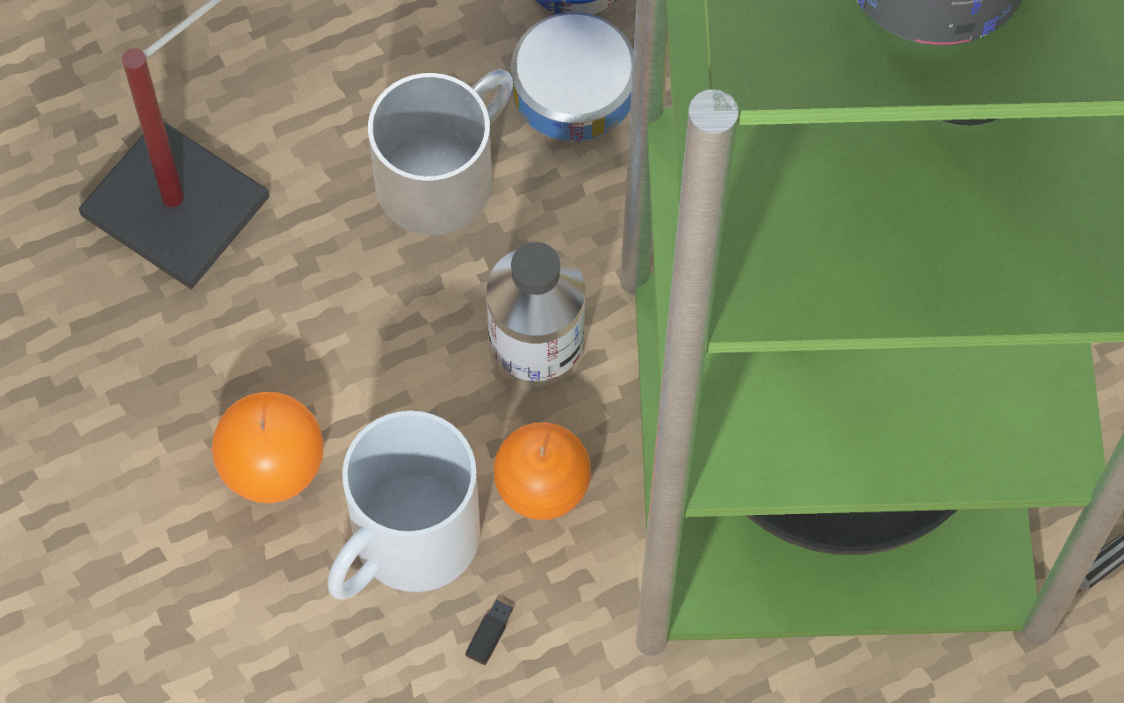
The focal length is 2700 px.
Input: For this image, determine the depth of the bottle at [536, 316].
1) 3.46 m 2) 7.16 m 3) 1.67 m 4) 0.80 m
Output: 3
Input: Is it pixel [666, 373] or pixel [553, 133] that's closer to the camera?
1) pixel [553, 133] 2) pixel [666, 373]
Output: 2
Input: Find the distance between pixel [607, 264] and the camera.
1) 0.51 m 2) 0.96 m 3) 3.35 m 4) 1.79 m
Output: 4
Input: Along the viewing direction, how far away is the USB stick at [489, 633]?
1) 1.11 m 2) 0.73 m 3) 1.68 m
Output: 3
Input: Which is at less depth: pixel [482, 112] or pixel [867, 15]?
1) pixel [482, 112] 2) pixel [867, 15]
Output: 2
